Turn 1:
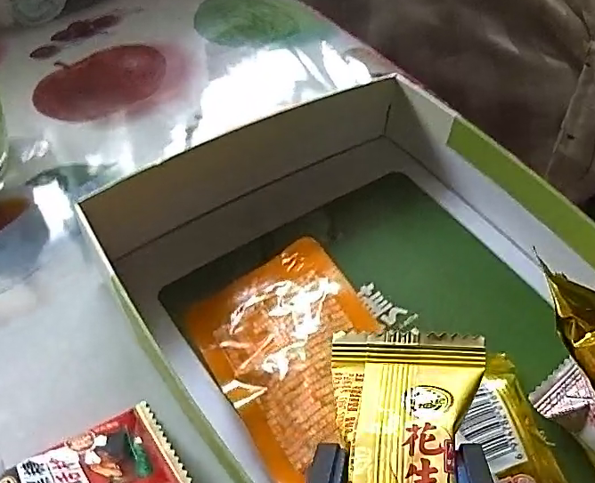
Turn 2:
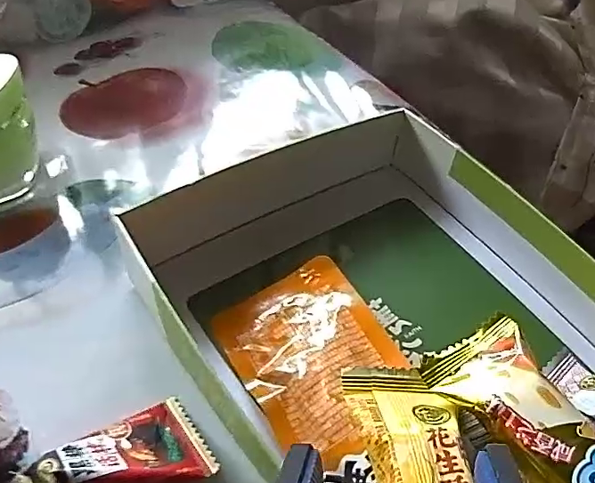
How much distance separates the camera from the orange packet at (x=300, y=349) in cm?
19.2
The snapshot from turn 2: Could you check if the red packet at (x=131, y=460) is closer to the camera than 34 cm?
Yes.
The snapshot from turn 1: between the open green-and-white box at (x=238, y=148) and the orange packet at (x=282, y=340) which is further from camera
open green-and-white box
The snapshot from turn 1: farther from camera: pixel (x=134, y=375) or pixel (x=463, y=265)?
pixel (x=463, y=265)
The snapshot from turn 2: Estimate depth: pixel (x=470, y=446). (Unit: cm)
14.1
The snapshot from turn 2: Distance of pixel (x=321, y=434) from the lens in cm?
17.1
